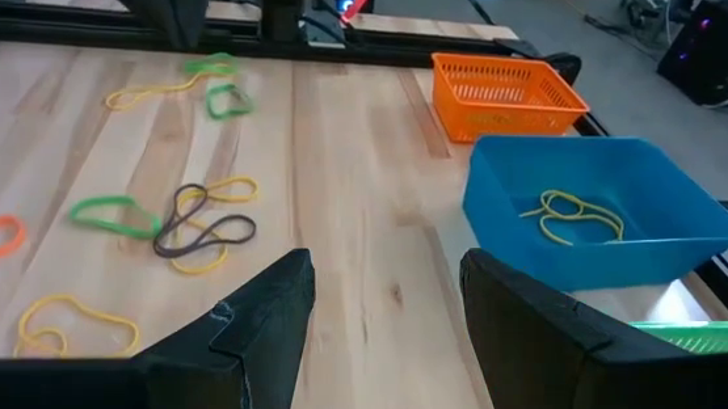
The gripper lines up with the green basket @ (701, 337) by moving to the right.
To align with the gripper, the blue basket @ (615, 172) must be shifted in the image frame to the left.
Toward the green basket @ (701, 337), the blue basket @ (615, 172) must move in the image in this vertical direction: down.
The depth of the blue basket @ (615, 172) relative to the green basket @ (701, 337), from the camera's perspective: farther.
